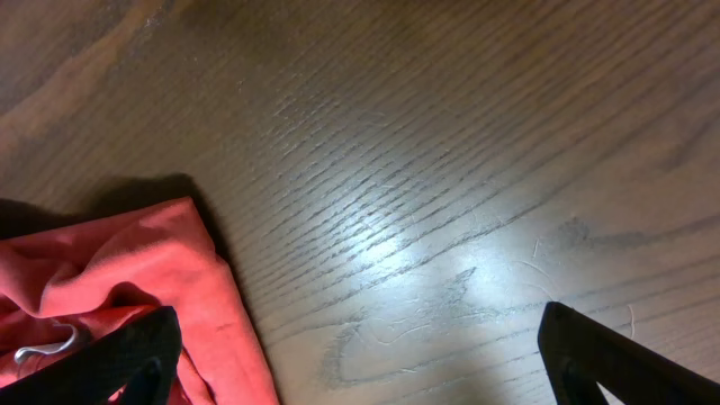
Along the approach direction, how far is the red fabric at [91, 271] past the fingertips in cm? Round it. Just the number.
8
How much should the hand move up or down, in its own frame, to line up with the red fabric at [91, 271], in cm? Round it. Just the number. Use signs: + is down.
4
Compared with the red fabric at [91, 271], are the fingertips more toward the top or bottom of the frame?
bottom
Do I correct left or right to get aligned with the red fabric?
left
